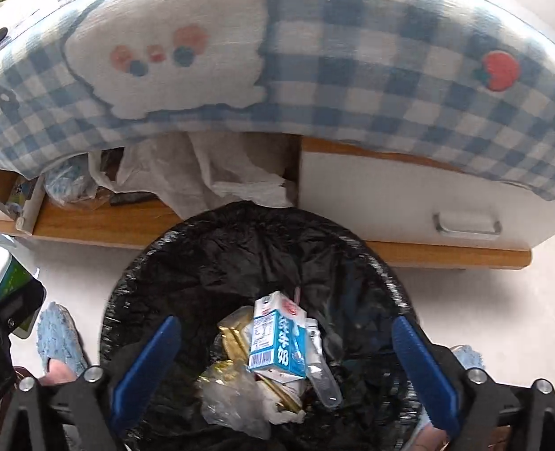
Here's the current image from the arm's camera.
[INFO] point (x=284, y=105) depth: 0.122 m
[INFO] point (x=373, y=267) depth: 0.221 m
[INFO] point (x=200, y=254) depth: 0.263 m
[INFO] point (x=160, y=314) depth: 0.264 m
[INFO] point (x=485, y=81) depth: 0.083 m
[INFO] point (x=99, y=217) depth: 0.360 m
